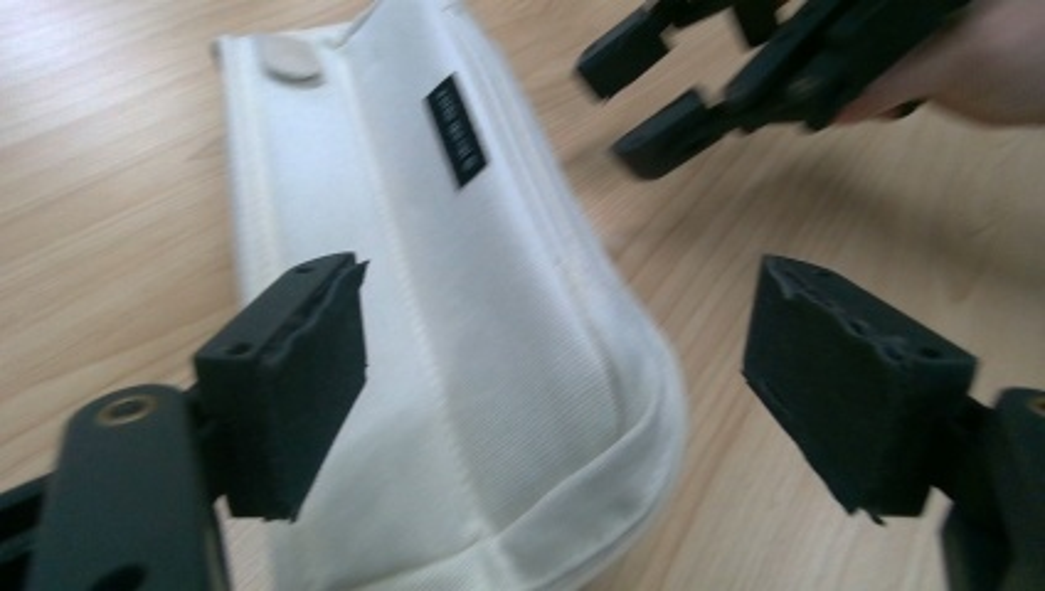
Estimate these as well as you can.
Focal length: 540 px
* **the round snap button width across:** 2.2 cm.
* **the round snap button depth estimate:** 22.6 cm.
